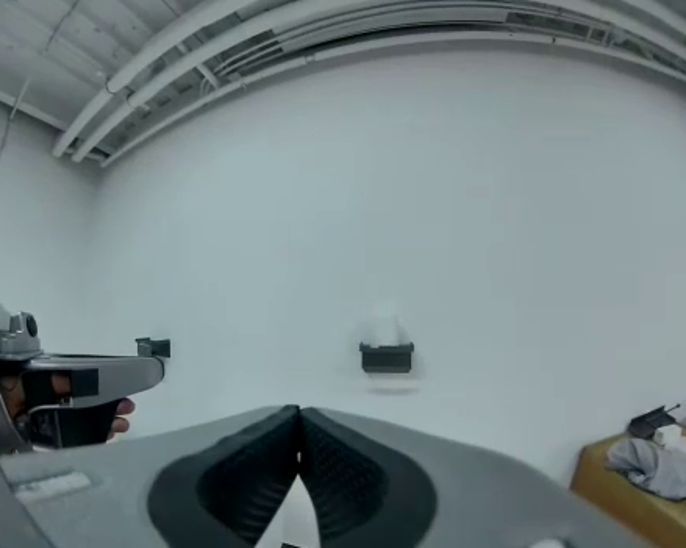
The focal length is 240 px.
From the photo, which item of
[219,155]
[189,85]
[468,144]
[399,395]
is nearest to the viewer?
[399,395]

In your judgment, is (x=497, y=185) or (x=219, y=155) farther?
(x=219, y=155)

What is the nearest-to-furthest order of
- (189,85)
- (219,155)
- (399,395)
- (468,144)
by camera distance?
(399,395) → (468,144) → (219,155) → (189,85)

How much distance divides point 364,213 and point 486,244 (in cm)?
46.3

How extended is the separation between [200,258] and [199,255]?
2.2 cm

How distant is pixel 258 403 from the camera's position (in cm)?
86.3

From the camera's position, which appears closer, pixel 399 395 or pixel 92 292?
pixel 399 395

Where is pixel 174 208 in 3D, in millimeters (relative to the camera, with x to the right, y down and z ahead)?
(-956, -406, 1130)

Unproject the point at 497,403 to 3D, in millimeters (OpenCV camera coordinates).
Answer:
(572, 442, 728)

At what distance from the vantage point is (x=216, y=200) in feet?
3.516

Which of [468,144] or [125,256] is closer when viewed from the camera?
[468,144]

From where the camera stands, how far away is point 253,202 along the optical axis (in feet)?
3.358

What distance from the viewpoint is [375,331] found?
0.801 m

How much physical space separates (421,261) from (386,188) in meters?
0.317

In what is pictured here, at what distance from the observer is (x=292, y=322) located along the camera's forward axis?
35.35 inches

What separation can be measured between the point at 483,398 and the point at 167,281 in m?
1.536

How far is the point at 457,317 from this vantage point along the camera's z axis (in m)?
0.806

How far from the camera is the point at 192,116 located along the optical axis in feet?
4.113

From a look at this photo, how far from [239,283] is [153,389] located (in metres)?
0.857

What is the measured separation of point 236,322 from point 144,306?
0.697 meters

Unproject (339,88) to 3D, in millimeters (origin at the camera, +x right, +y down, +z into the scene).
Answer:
(22, -946, 1058)

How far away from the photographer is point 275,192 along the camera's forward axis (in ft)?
3.317

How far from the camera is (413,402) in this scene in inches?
30.69
